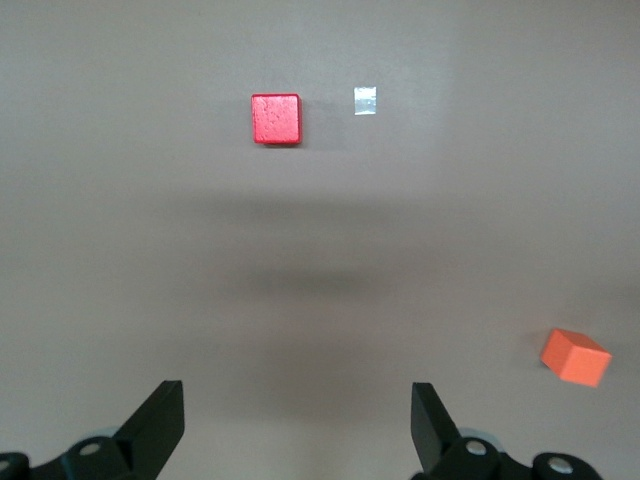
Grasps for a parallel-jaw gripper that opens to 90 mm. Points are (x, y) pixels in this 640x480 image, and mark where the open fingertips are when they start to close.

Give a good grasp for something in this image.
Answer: [[551, 330], [605, 346]]

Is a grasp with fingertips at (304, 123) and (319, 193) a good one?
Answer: No

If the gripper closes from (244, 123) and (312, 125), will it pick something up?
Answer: Yes

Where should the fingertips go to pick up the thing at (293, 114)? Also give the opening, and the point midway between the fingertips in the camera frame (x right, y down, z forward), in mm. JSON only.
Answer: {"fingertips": [[247, 120], [310, 120]], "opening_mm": 71, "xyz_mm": [-50, -139, 434]}

